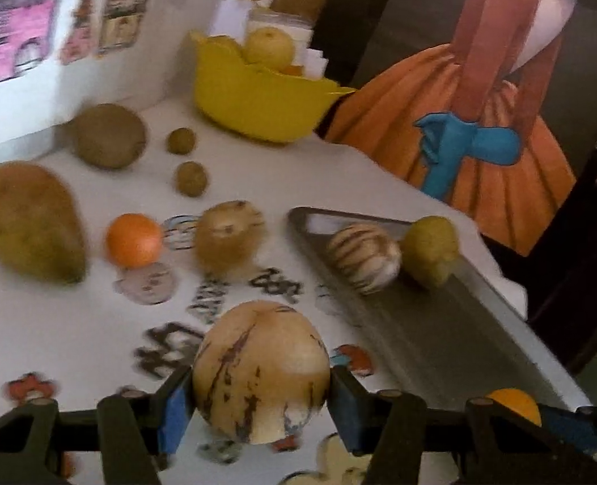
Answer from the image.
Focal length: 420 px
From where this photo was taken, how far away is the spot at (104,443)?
0.071 metres.
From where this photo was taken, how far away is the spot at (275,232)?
0.333 metres.
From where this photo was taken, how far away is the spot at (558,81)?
0.763 metres.
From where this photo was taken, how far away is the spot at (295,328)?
0.134 metres.
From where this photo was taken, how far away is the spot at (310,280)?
0.296 metres.
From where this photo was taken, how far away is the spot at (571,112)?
0.791 metres.
